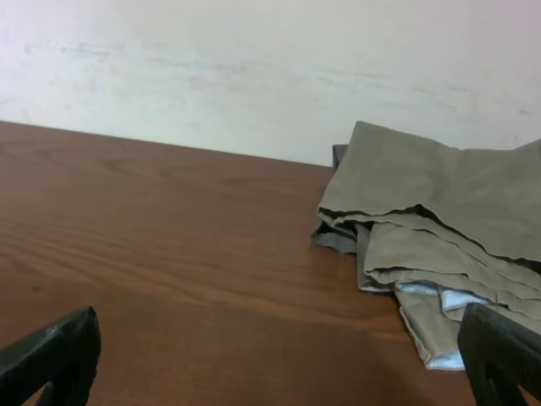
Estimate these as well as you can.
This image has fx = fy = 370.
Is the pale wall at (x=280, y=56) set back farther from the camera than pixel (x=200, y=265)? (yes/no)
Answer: yes
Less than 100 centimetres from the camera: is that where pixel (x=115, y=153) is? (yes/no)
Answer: yes
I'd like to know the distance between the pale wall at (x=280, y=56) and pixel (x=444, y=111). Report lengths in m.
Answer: about 0.263 metres
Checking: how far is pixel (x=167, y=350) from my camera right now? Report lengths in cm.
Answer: about 28.8 centimetres
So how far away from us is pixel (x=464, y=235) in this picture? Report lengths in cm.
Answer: about 34.6 centimetres
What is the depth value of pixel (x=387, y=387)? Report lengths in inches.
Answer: about 10.8 inches
